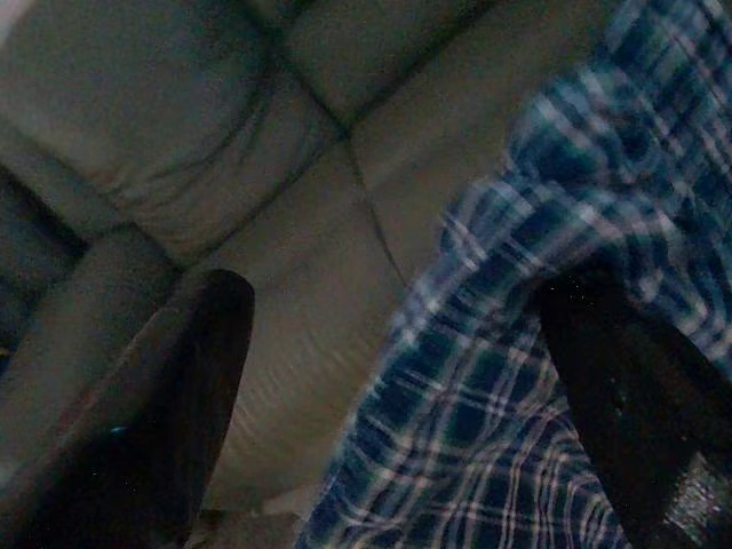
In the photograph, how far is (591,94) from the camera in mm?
106

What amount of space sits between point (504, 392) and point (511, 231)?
4.3 cm

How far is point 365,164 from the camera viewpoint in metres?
0.784

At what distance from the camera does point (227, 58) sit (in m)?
0.881

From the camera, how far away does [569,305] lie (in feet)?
0.284

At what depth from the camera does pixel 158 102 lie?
2.866 feet

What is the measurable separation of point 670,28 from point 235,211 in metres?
0.908

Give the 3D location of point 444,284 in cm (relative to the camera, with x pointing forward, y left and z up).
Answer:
(9.5, -1.6, -0.2)

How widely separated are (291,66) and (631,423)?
97.7 centimetres

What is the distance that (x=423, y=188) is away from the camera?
629mm

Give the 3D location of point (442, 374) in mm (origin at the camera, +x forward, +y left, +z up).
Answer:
(102, -16, -22)

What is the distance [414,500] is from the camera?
113mm

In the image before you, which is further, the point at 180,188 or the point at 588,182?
the point at 180,188

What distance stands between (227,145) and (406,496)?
0.908 m

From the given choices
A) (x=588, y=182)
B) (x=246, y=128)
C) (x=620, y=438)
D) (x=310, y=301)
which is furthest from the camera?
(x=246, y=128)

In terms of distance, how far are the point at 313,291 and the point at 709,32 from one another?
0.573 meters

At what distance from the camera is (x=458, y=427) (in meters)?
0.110

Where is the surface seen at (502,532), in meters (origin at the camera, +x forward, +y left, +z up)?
(0.132, -0.039, -0.074)

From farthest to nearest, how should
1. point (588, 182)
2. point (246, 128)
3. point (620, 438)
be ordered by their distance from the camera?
point (246, 128), point (588, 182), point (620, 438)

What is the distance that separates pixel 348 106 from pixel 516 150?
87.3 centimetres

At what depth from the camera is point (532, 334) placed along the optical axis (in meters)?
0.104

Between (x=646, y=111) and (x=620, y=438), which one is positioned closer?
(x=620, y=438)

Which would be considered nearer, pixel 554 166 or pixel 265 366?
pixel 554 166
